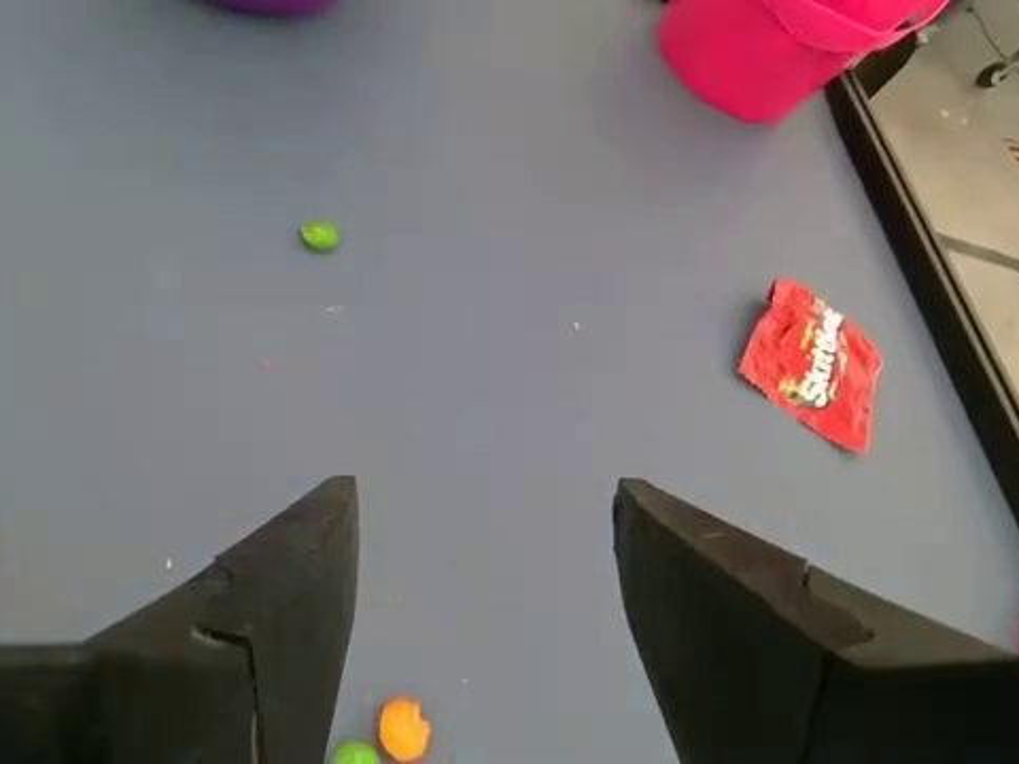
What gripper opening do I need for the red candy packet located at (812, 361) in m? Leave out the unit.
0.072
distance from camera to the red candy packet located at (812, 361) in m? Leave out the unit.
0.342
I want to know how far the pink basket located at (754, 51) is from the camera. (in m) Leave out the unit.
0.417
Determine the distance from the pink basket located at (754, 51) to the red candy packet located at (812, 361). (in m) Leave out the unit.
0.206
